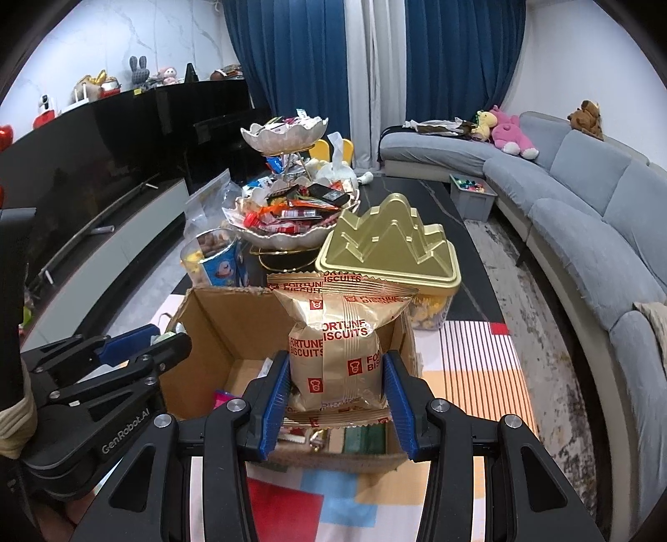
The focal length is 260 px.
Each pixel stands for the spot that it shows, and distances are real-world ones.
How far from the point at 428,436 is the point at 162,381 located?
24.6 centimetres

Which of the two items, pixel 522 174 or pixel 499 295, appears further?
pixel 522 174

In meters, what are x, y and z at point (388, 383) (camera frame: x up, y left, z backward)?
(-0.040, -0.021, -0.099)

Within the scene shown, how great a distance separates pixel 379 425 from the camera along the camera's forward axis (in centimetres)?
26.6

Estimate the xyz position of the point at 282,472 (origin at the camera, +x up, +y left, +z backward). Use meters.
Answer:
(-0.220, 0.065, -0.242)

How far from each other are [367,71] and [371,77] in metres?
0.07

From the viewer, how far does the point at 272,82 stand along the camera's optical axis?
74.13 inches

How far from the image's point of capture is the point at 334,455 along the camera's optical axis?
13.8 cm

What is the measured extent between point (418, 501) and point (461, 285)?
15.43 inches

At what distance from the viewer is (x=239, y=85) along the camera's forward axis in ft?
6.12

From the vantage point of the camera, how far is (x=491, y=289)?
0.46 m

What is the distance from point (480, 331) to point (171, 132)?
196.4 centimetres

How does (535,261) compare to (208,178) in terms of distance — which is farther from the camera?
(208,178)

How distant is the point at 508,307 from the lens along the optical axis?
92.4cm

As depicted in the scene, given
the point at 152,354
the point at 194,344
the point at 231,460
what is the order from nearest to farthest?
the point at 231,460 < the point at 152,354 < the point at 194,344

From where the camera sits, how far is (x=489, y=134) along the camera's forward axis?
67.73 inches

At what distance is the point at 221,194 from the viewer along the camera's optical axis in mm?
565

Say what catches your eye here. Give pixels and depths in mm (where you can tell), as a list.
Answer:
- grey sofa (584,217)
- box (225,329): 306 mm
